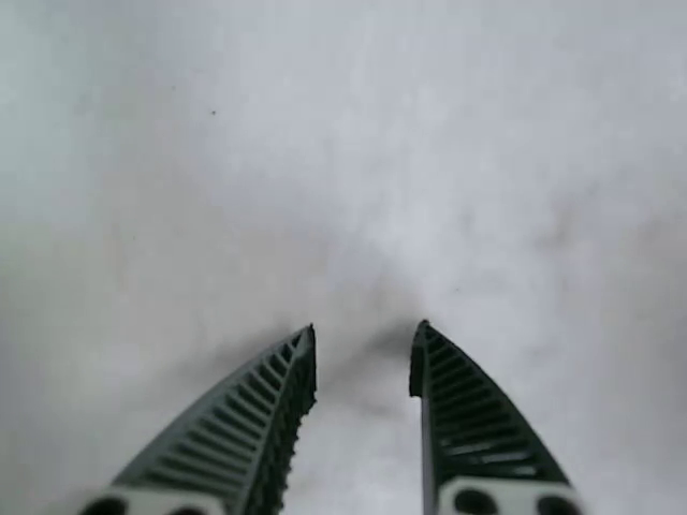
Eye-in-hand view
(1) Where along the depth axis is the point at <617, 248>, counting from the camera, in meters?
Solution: ~0.123 m.
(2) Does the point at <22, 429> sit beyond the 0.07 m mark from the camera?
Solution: Yes.
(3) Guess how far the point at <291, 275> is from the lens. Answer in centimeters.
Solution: ~13.0 cm.
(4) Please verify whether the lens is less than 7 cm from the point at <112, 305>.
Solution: No.
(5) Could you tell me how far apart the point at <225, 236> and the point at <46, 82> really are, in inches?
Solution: ~2.6 in.
